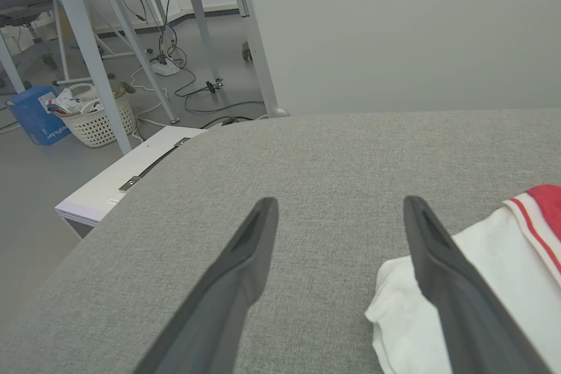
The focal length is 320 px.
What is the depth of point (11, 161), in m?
1.303
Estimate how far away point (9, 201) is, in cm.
106.4
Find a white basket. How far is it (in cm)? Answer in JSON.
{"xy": [88, 125], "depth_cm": 112.7}
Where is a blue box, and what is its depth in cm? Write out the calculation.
Pixel: (45, 128)
Edges: (26, 90), (52, 143)
Size in pixels = sqrt((52 - 26)^2 + (143 - 90)^2) = 59 px
Physical size: about 22.3 cm
Depth = focal length * physical size / size in pixels = 320 * 22.3 / 59 = 120.9 cm
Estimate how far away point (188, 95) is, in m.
1.463
